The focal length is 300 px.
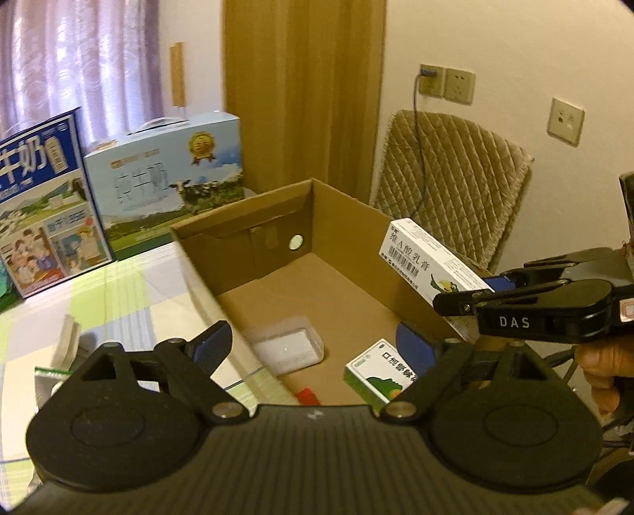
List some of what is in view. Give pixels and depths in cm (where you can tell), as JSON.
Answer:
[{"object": "open brown cardboard box", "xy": [341, 222], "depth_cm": 40.3}, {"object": "clear plastic case", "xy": [287, 349]}]

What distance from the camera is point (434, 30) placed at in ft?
1.91

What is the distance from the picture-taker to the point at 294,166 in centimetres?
76.7

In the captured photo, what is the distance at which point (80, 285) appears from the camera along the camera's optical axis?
393 mm

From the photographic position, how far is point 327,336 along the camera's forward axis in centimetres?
35.5

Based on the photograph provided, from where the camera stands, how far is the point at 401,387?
0.858 feet

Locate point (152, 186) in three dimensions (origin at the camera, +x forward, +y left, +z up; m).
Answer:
(0.430, 0.271, 0.111)

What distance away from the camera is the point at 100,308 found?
359mm

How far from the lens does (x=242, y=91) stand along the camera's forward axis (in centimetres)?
56.9

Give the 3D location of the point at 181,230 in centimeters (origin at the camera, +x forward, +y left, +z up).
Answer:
(31.4, 15.4, 2.6)

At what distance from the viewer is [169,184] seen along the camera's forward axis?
448mm

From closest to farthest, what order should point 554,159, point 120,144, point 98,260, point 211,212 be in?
point 211,212 → point 120,144 → point 98,260 → point 554,159

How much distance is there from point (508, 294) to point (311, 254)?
1.173 ft

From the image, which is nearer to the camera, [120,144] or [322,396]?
[322,396]

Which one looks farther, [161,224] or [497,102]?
[497,102]

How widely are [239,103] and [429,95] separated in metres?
0.51

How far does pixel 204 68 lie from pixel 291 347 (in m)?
0.67

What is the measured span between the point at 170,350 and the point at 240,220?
0.29 m
